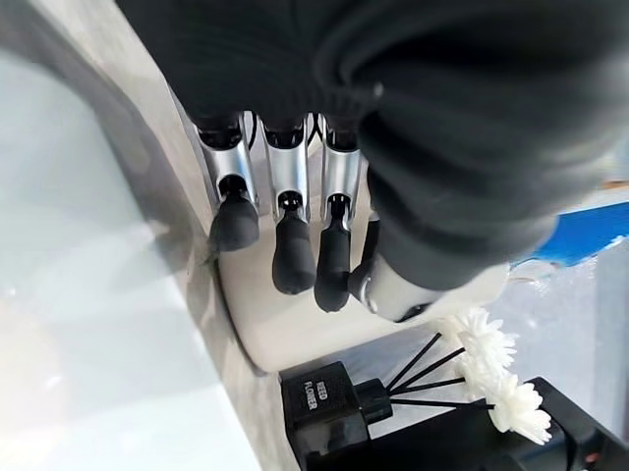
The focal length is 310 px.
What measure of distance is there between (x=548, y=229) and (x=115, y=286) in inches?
4.23

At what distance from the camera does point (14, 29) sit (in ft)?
0.240

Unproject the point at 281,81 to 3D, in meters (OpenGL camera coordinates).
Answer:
(-0.008, 0.035, -0.062)

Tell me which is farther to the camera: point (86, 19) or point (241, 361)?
point (241, 361)

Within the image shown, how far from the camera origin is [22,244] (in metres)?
0.067

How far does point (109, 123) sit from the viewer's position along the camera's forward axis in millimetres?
102

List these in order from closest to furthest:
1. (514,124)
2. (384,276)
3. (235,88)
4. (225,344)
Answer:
1. (514,124)
2. (235,88)
3. (384,276)
4. (225,344)

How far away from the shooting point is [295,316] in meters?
0.161

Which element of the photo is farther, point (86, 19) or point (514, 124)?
point (86, 19)

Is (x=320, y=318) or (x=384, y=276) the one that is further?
(x=320, y=318)

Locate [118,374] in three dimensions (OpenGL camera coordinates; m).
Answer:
(-0.056, -0.033, -0.085)

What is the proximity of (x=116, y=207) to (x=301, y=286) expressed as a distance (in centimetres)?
7.3

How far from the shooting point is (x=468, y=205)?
0.198ft

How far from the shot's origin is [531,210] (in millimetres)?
58

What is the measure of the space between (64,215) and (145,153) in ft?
0.180

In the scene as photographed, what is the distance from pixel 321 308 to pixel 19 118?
0.396ft

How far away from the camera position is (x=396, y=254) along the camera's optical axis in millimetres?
85

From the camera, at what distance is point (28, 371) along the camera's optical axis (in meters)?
0.069

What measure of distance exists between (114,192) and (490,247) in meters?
0.106

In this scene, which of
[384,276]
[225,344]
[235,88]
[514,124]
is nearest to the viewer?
[514,124]

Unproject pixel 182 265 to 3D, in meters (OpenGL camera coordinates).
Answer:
(-0.054, -0.005, -0.121)

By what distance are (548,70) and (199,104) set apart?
0.237ft

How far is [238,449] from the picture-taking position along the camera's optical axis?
0.119 m
